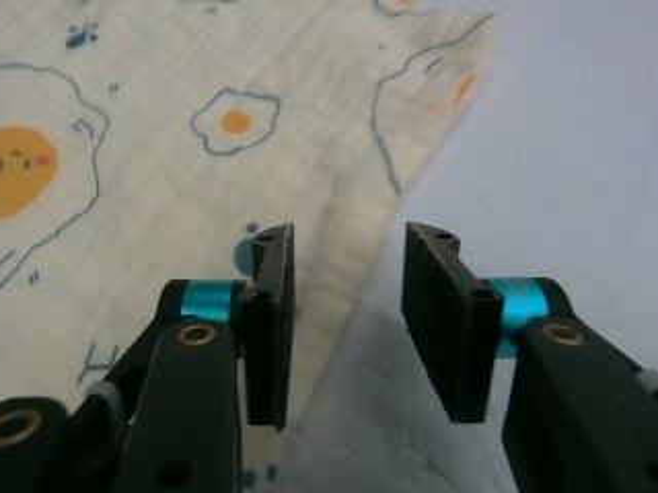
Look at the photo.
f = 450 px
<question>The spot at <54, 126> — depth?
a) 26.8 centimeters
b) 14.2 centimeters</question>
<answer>b</answer>
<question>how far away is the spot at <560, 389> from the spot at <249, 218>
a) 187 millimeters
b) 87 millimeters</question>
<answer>b</answer>
